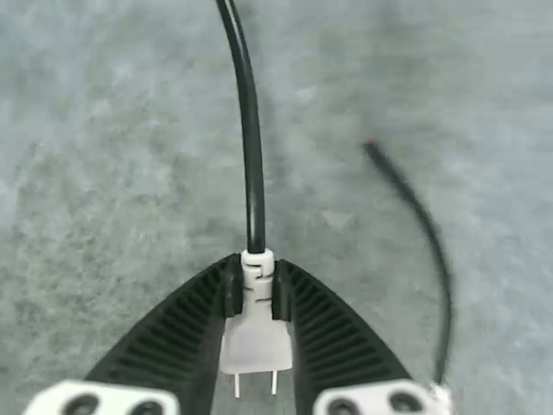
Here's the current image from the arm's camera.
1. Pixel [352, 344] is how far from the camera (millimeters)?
about 93 mm
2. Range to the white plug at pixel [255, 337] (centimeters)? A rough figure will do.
about 13 cm
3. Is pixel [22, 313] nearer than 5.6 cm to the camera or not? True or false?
false
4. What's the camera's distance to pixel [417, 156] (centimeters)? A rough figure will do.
about 16 cm
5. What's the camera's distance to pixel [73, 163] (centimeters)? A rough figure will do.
about 11 cm
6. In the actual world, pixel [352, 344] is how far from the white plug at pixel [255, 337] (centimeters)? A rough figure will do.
about 4 cm
